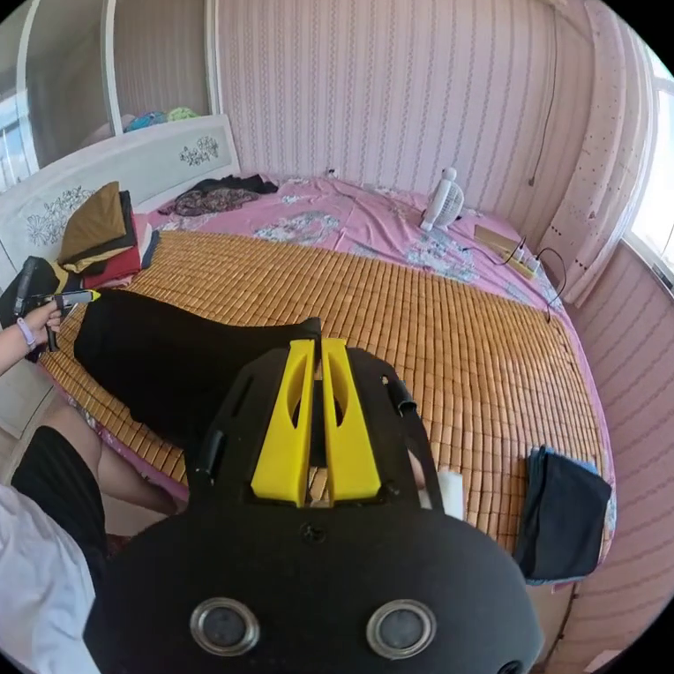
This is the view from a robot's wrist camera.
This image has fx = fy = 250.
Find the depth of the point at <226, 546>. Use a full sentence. The point at <226, 546> lies at roughly 0.038 metres from the camera.
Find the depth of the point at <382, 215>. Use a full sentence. The point at <382, 215> lies at roughly 1.253 metres from the camera.
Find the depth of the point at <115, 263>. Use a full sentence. The point at <115, 263> lies at roughly 0.670 metres from the camera.
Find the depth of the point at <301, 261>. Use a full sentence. The point at <301, 261> lies at roughly 0.881 metres from the camera.
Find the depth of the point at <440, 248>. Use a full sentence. The point at <440, 248> lies at roughly 1.060 metres from the camera.
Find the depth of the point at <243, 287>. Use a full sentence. The point at <243, 287> lies at roughly 0.759 metres from the camera.
